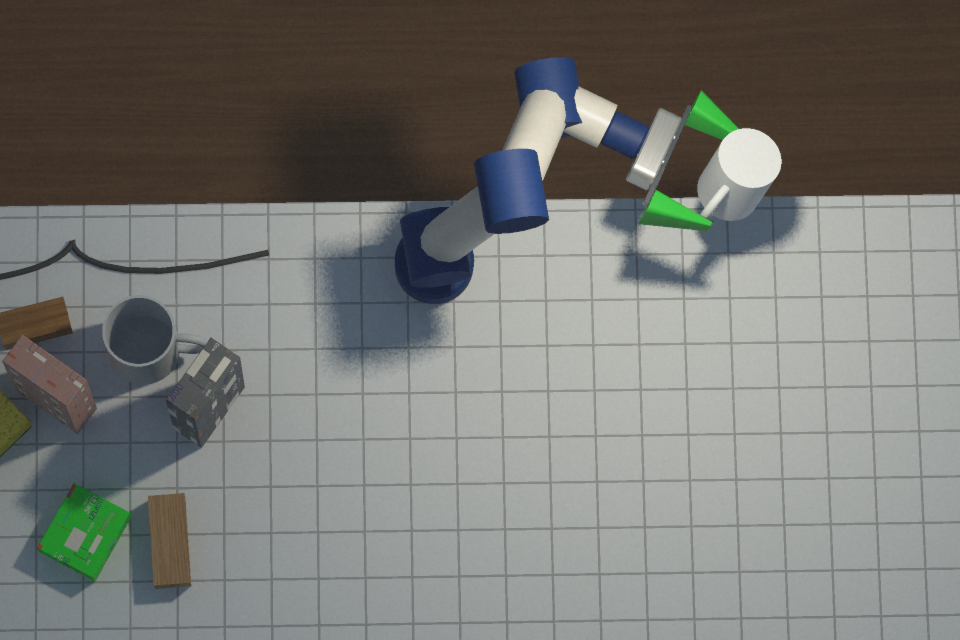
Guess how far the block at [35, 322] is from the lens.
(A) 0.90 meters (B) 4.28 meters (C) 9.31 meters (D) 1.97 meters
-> (B)
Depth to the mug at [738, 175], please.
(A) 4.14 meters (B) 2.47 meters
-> (A)
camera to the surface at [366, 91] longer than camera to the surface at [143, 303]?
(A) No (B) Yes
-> (B)
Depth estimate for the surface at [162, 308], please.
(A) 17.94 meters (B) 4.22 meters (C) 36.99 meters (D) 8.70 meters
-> (B)
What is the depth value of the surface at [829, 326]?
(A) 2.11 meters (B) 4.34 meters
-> (B)
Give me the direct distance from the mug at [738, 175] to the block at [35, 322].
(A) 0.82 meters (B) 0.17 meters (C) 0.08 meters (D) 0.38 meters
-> (A)
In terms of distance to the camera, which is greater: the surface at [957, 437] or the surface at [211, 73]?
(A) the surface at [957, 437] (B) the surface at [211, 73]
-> (B)
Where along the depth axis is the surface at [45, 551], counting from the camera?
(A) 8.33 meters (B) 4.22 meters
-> (B)
